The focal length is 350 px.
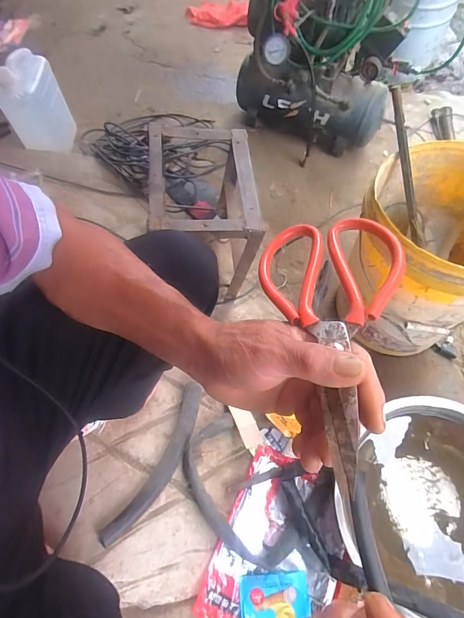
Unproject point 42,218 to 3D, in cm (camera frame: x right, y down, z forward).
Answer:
(-17.3, -8.2, 32.0)

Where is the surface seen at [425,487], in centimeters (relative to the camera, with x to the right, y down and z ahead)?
(39.6, 36.5, 71.9)

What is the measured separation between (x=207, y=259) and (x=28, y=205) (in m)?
0.20

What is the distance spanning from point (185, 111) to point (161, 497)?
1210 mm

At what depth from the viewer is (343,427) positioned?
20.6 cm

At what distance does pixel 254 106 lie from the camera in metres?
1.19

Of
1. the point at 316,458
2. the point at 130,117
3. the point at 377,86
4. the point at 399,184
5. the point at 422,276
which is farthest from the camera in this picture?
the point at 130,117

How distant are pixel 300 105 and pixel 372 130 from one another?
242mm

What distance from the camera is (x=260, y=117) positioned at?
121.1 cm

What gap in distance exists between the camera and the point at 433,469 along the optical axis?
2.403 feet

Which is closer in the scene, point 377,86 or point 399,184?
point 399,184

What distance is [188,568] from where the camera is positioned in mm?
644

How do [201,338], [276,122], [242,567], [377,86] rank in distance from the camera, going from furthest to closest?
1. [276,122]
2. [377,86]
3. [242,567]
4. [201,338]

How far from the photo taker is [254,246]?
0.70m

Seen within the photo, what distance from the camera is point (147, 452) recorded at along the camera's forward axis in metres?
0.71

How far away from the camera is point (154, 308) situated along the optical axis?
302 millimetres

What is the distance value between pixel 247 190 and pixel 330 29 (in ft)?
1.87

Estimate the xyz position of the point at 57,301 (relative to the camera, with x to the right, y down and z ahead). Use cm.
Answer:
(-17.6, -0.8, 35.5)

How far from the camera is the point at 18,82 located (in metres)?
0.98

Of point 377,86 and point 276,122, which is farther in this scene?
point 276,122

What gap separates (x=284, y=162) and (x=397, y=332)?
726mm

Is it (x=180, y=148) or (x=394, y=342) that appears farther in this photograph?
(x=180, y=148)

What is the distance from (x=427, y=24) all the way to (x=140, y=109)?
1187 mm
